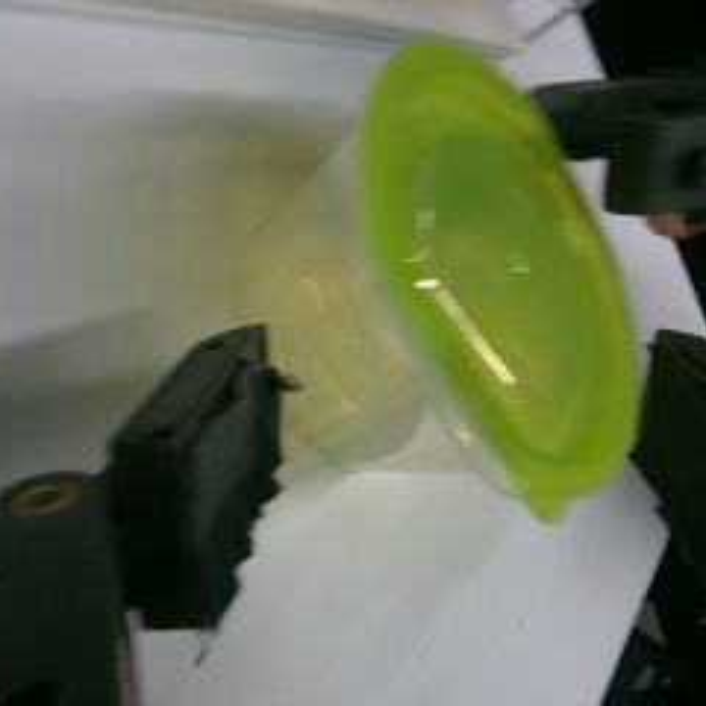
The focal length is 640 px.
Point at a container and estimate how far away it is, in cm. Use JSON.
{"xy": [425, 251], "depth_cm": 11.8}
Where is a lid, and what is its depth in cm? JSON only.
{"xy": [489, 248], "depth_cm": 13.8}
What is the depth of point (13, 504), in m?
0.07
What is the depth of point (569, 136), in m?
0.20
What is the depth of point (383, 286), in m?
0.10
